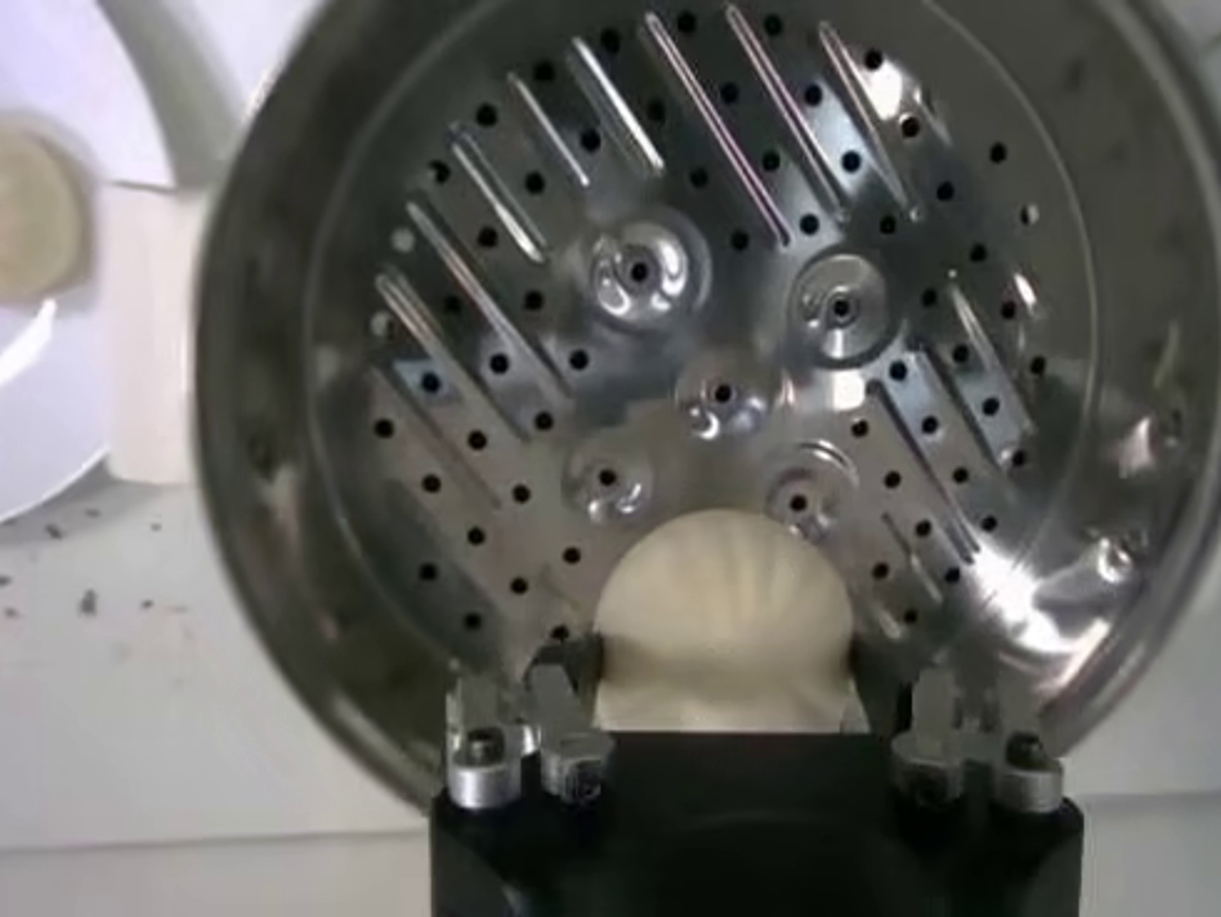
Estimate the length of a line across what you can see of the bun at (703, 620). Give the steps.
Physical span ≈ 7.4 cm
Opposite edges: (596, 620), (853, 620)
Span in pixels = 853 - 596 = 257 px
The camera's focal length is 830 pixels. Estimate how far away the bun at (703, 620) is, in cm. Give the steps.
Distance = focal length * physical span / span in pixels = 830 * 7.4 / 257 = 23.9 cm
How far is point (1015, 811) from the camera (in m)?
0.14
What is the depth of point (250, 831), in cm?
47.4
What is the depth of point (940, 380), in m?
0.31
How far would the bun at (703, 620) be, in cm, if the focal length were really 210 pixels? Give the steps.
Distance = focal length * physical span / span in pixels = 210 * 7.4 / 257 = 6.0 cm
